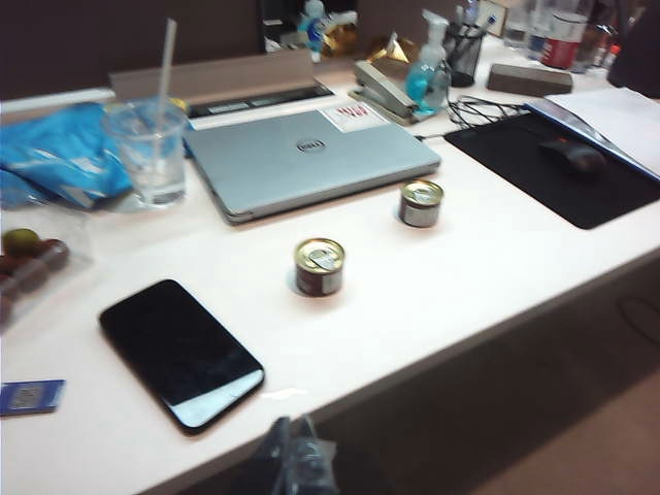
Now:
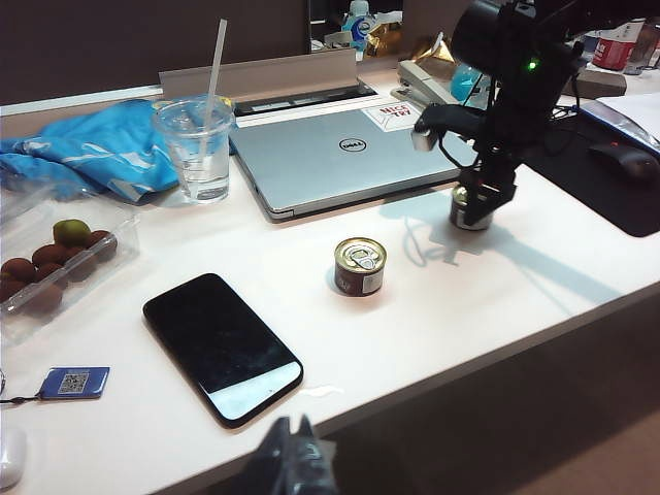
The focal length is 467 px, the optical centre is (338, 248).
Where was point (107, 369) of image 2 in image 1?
[62, 382]
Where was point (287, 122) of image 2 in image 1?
[244, 123]
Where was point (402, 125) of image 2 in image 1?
[360, 125]
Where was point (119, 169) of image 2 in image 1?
[69, 175]
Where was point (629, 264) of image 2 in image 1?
[577, 255]
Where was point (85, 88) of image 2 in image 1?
[31, 91]
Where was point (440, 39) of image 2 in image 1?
[394, 39]
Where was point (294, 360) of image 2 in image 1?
[255, 364]
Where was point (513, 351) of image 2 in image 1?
[469, 343]
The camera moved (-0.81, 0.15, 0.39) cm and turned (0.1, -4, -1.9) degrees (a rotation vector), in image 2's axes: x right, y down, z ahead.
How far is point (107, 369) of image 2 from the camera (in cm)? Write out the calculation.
Same point in image 1: (62, 382)
Lens distortion: small
Corrected for the turn = (62, 382) rotated by (-0.1, 4, 1.9) degrees = (100, 369)
Disparity in x = 100 − 107 = -7 px, too small to triangulate
Depth ≈ 41.0 cm
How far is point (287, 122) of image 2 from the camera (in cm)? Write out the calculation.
Same point in image 1: (244, 123)
Lens distortion: small
Corrected for the turn = (244, 123) rotated by (-0.1, 4, 1.9) degrees = (282, 123)
Disparity in x = 282 − 287 = -5 px, too small to triangulate
Depth ≈ 74.2 cm
